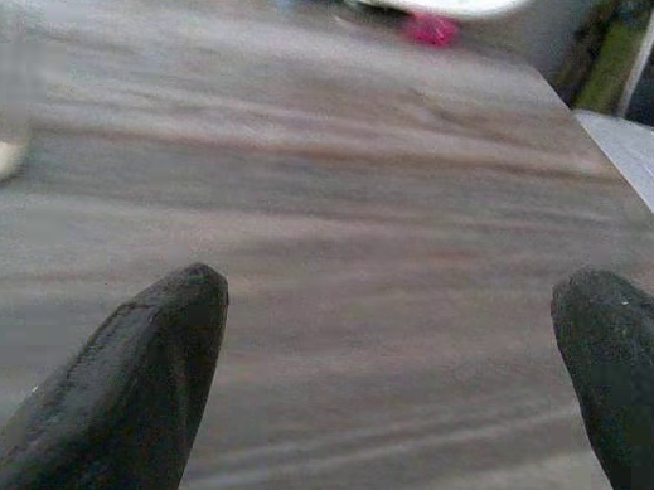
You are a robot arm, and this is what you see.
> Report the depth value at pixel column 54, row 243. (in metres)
about 0.141 metres
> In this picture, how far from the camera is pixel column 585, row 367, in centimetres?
about 8.7 centimetres
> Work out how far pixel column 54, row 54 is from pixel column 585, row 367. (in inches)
about 8.7 inches
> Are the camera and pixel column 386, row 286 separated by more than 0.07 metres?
yes
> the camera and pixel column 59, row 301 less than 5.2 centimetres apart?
no
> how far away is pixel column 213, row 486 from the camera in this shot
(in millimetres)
about 105 millimetres
